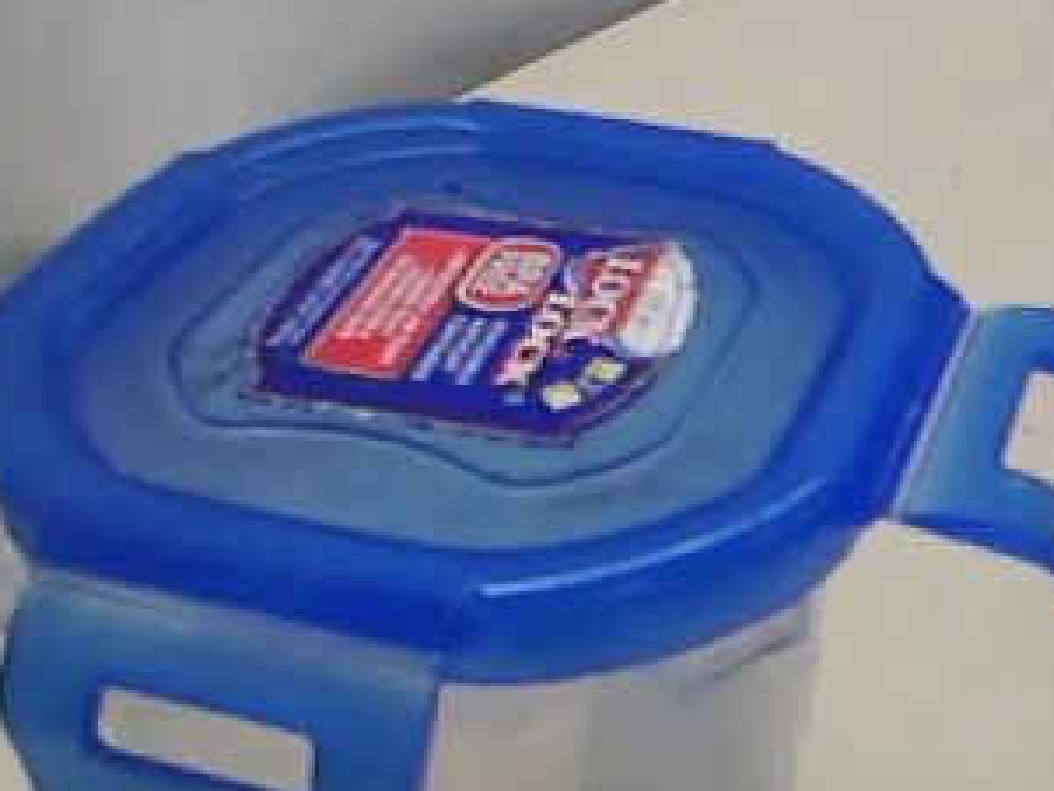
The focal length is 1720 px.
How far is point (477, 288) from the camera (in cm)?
15.9
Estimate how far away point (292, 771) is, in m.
0.12
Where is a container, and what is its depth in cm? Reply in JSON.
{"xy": [432, 453], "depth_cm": 14.0}
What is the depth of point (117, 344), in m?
0.15
